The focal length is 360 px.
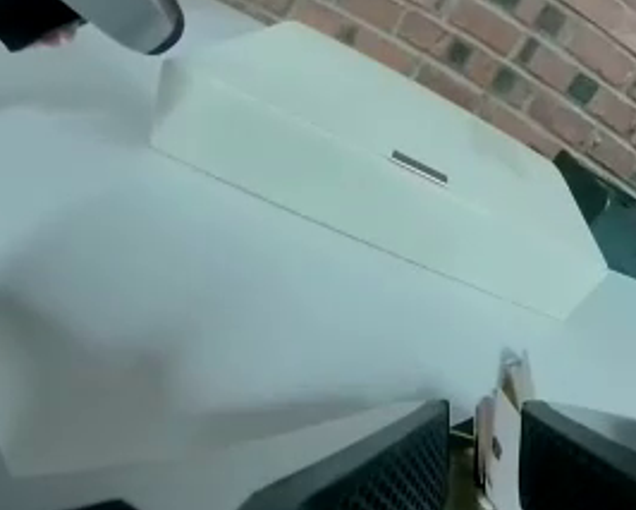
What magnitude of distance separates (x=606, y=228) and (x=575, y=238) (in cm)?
15.6

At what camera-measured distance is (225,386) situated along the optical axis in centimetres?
14.2

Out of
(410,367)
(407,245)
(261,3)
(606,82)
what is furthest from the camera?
(261,3)

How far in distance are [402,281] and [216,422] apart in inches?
4.78

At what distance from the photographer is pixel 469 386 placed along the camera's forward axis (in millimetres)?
160

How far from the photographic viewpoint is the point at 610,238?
0.947 feet

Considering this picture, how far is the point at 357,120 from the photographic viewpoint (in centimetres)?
20.9

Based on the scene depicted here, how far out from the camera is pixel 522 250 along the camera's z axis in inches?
7.33

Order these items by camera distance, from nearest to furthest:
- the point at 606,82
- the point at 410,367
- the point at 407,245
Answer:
1. the point at 410,367
2. the point at 407,245
3. the point at 606,82

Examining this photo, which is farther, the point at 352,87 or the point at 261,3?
the point at 261,3

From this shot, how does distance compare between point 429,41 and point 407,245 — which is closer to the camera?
point 407,245

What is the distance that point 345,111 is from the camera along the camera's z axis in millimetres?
212

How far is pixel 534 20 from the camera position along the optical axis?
0.37m

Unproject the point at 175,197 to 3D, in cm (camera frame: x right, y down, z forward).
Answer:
(-7.8, -2.9, 21.0)

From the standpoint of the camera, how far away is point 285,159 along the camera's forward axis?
205mm

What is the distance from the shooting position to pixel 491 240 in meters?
0.19

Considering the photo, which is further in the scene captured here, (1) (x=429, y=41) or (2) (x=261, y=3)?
(2) (x=261, y=3)

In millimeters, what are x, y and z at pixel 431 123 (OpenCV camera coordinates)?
(80, -102, 257)

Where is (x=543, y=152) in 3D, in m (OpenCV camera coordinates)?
(0.328, -0.159, 0.451)

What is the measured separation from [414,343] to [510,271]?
0.08m

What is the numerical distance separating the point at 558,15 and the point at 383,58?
0.895ft

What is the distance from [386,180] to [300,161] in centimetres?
4.9

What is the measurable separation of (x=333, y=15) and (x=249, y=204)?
0.46 m
